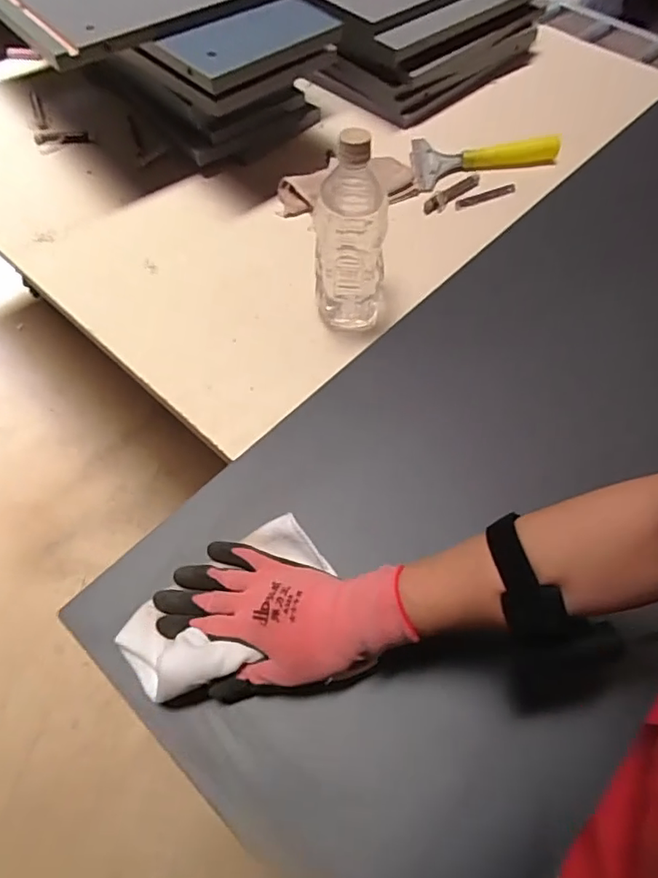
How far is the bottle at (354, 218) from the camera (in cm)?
56.4
